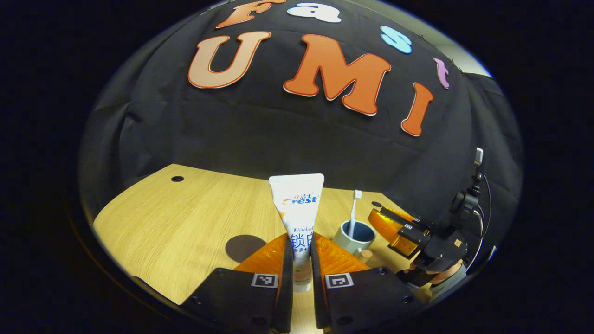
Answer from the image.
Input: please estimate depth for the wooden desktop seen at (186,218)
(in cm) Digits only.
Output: 30.5
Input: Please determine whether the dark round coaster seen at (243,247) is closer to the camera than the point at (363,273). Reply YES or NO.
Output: NO
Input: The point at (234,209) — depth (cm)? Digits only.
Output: 41.3
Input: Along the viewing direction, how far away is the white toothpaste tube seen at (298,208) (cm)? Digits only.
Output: 10.8
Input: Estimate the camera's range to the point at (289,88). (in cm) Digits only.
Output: 42.4
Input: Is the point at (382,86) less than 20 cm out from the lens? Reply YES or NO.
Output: NO
